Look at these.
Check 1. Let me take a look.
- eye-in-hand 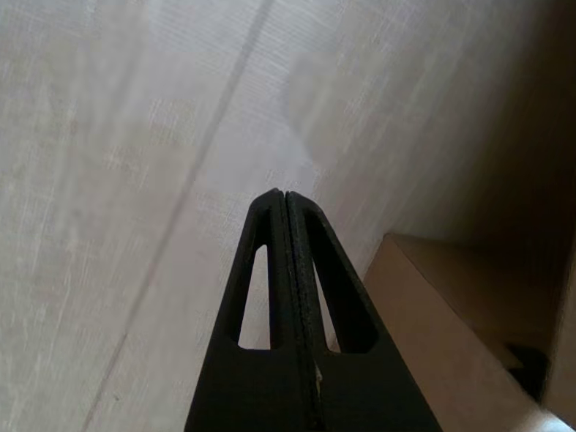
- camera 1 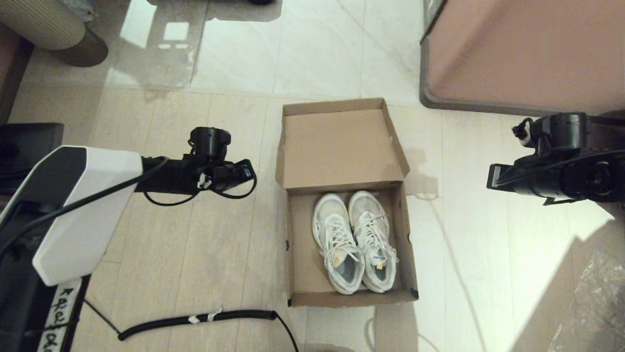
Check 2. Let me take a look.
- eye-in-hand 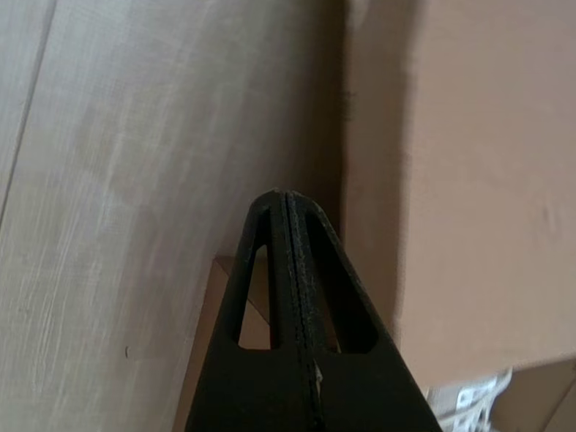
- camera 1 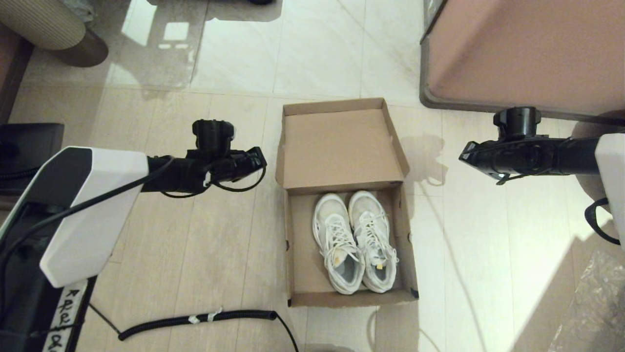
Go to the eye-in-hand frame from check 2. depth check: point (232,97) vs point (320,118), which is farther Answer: Point (320,118), it's more distant.
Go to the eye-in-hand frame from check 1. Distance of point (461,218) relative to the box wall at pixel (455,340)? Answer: 105 mm
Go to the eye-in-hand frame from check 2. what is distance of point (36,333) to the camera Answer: Close to 236 mm.
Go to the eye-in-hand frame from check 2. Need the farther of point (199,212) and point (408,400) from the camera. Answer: Point (199,212) is the more distant one.
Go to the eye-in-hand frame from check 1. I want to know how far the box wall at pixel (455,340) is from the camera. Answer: The depth is 198 mm.
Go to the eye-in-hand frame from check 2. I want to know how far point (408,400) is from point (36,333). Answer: approx 224 mm
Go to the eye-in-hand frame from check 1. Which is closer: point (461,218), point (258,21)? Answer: That's point (258,21).
